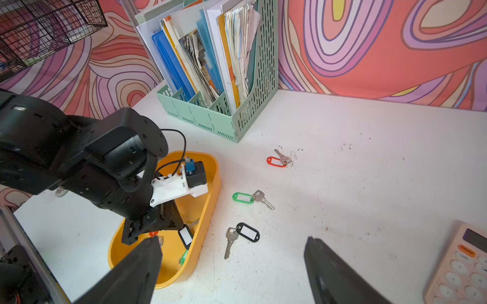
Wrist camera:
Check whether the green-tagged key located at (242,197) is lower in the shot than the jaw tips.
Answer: No.
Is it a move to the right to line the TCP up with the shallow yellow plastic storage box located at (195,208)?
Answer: No.
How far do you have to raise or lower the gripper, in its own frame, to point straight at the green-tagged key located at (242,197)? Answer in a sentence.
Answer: The gripper's vertical error to the green-tagged key located at (242,197), expressed in its own frame, is 169 millimetres down.
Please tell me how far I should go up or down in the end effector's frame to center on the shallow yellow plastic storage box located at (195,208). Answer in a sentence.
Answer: The up/down offset of the shallow yellow plastic storage box located at (195,208) from the tool axis, in the gripper frame, is 194 millimetres down.
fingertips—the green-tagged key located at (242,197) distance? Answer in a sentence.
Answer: The gap from the gripper tips to the green-tagged key located at (242,197) is around 291 millimetres.
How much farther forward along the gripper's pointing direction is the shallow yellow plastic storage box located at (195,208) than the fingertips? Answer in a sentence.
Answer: Along where the gripper points, the separation between its tips and the shallow yellow plastic storage box located at (195,208) is 231 millimetres.
